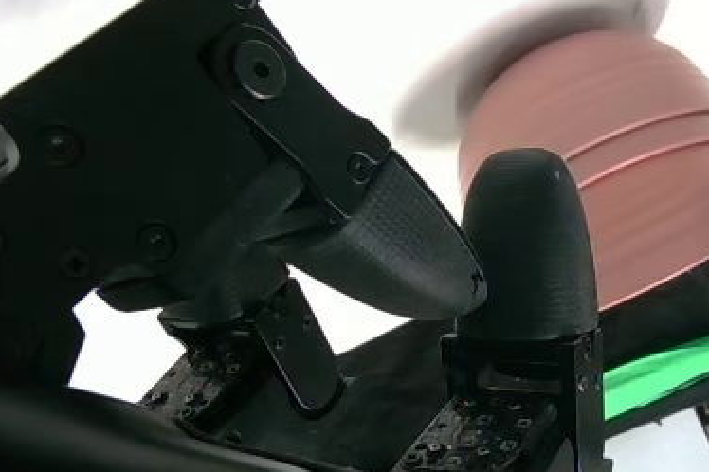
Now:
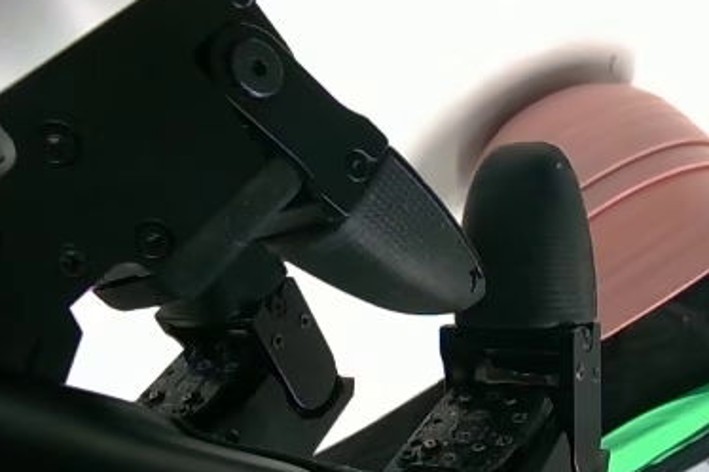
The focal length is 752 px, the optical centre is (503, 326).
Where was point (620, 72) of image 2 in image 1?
[644, 19]
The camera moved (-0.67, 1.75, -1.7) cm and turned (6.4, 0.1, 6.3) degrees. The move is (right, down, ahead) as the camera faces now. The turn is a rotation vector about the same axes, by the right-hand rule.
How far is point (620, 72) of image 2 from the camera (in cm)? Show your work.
In image 1: (644, 19)
Lens distortion: small
With the camera's turn undone = (644, 19) rotated by (-6.4, -0.1, -6.3) degrees = (609, 100)
Shift in y = 100 - 72 = 28 px
Pixels from centre = 100 - 326 = -226 px
Depth = (focal length * move down - pixels from centre * move ahead) / shift = (752 * 1.75 - (-226) * (-1.7)) / 28 = (1316 - 384.2) / 28 = 931.8 / 28 = 33.3 cm
